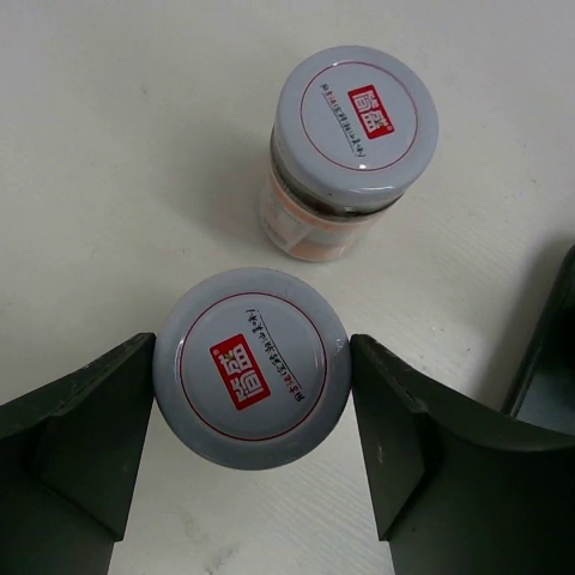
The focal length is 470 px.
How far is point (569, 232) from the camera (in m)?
0.278
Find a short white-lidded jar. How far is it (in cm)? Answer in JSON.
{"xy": [355, 132], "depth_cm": 17.5}
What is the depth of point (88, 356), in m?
0.237
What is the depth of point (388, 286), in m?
0.260
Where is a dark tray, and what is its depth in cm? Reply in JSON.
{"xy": [555, 395], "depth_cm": 25.6}
